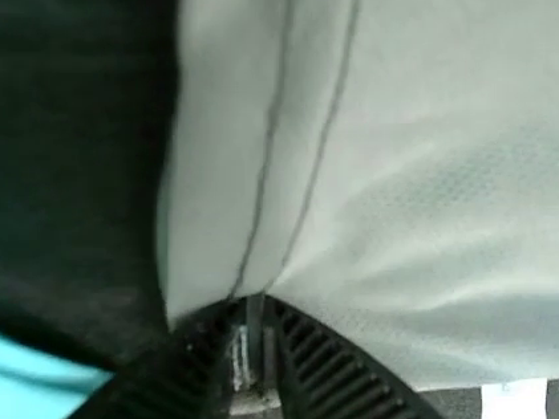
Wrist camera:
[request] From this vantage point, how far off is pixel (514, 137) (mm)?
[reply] Approx. 129 mm
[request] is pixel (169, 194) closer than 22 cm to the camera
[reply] Yes
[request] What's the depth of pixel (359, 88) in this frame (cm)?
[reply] Approx. 11.6 cm
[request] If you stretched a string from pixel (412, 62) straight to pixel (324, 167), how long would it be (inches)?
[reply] Approx. 1.0 in
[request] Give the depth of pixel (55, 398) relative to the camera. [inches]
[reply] Approx. 5.3 in
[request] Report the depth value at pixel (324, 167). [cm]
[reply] Approx. 12.2 cm
